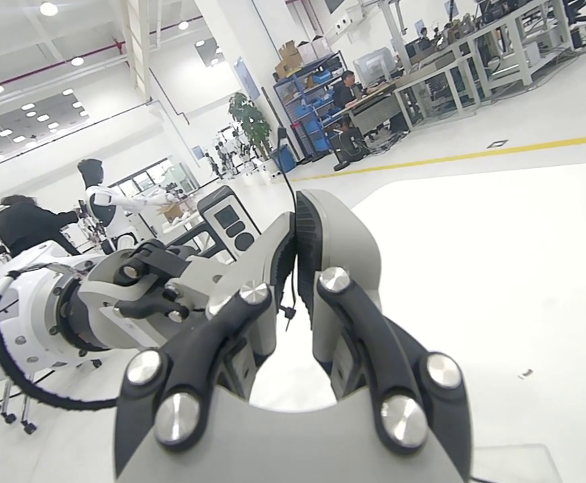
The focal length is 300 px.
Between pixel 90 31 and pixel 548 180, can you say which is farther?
pixel 90 31

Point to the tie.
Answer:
(282, 133)

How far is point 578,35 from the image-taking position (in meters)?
3.034

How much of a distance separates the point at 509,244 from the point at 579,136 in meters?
2.174

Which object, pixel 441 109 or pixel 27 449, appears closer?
pixel 27 449

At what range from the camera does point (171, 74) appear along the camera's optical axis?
602.9 cm

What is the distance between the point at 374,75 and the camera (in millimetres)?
3874

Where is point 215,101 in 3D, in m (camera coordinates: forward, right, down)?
(6.233, -1.701, -3.114)

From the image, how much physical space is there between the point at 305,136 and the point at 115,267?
476.1cm

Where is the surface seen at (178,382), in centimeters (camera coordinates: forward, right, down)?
(6.7, -2.4, 2.9)

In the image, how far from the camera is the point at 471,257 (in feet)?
1.294

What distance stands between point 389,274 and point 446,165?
2.405 meters

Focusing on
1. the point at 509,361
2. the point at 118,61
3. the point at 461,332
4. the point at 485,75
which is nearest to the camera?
the point at 509,361

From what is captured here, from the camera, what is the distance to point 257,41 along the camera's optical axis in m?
3.960

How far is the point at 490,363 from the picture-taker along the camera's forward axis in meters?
0.275

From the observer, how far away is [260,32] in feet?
12.965

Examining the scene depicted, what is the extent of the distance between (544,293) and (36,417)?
2993mm

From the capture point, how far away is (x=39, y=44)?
16.783 ft
